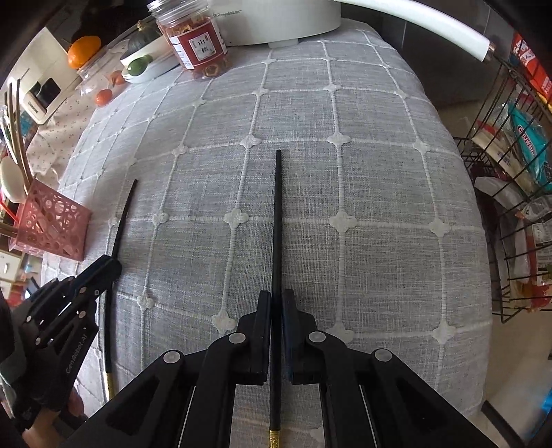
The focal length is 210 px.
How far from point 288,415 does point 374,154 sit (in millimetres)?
191

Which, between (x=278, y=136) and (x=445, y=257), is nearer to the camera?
(x=445, y=257)

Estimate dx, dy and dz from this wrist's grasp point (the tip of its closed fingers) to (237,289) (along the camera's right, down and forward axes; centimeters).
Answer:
(-2.7, -0.7, 0.2)

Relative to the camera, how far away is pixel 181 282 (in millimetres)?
139

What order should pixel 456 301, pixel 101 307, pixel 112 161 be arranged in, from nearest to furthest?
pixel 456 301
pixel 101 307
pixel 112 161

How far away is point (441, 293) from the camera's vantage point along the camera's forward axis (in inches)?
4.08

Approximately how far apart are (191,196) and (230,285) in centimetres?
7.9

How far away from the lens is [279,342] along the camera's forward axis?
114 mm

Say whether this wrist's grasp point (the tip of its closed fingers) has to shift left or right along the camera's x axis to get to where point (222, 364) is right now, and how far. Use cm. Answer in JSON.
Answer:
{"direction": "left", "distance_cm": 1.8}

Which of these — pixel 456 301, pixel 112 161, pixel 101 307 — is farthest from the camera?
pixel 112 161

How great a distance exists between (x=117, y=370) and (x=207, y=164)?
0.208m

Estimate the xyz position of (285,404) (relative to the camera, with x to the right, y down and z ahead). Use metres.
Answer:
(0.005, 0.101, 0.105)

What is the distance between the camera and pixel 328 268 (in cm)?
12.4

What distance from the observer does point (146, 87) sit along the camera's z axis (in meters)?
0.236

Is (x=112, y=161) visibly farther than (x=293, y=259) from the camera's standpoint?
Yes

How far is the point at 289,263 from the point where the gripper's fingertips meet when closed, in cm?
2.5

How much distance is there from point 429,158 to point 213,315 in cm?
19.8

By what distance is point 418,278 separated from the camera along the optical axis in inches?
4.35

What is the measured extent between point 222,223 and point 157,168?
0.102 meters

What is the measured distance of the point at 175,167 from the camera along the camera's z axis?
0.169 metres

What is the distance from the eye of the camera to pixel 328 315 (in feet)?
0.383

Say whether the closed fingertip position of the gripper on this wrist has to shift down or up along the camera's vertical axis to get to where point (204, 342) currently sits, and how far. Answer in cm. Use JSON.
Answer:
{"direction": "down", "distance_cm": 3.0}

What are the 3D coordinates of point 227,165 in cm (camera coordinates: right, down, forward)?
(-3.9, -6.1, 15.8)

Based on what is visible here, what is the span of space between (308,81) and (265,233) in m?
0.166

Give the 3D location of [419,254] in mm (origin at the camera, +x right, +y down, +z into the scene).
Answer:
(91, 8, 114)

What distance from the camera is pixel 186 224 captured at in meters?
0.151

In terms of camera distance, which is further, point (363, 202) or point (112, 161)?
point (112, 161)
